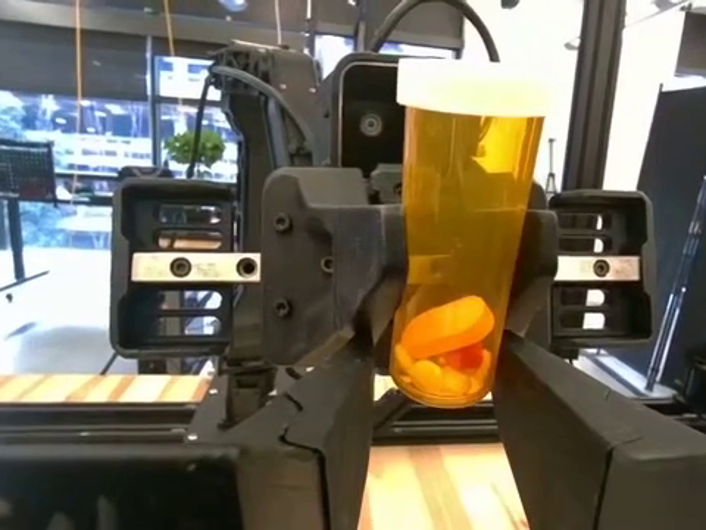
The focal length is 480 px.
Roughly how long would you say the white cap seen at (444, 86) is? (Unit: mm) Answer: 24 mm
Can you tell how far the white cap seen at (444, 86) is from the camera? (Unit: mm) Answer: 74 mm
